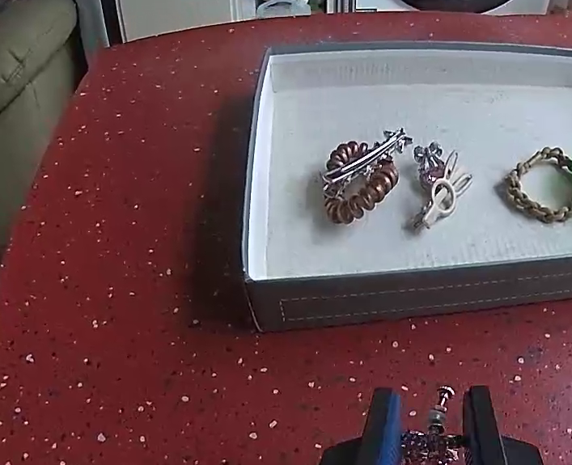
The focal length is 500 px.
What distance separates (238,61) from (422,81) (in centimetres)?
15.8

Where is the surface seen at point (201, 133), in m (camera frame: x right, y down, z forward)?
(-0.060, -0.067, 0.337)

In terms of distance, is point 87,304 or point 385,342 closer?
point 385,342

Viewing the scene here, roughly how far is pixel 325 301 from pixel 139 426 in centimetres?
9.6

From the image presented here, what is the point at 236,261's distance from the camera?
25.0 centimetres

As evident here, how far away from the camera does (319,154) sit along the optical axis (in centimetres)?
29.6

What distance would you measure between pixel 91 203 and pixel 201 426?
0.558 ft

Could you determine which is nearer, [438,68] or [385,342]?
[385,342]

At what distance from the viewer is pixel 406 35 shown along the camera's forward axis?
1.394 ft

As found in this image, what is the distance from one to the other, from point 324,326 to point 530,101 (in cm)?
23.9

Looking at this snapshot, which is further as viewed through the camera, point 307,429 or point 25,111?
point 25,111

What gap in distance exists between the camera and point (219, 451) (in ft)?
0.597

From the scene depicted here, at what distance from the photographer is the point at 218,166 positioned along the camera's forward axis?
30.7cm

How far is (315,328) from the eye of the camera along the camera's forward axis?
215mm

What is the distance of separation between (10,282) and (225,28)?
12.46 inches

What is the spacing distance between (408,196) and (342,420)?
12.9 centimetres

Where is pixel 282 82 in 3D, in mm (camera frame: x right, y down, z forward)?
(-6, -107, 352)

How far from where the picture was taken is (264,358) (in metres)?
0.209

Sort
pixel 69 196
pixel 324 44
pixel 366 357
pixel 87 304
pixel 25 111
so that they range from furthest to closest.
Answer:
pixel 25 111 > pixel 324 44 > pixel 69 196 > pixel 87 304 > pixel 366 357

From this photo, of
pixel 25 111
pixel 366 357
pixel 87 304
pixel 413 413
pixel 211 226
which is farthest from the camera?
pixel 25 111

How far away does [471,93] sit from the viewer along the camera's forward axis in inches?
13.24

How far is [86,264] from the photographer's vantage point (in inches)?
10.42

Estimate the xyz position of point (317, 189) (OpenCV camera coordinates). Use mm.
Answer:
(17, -23, 273)
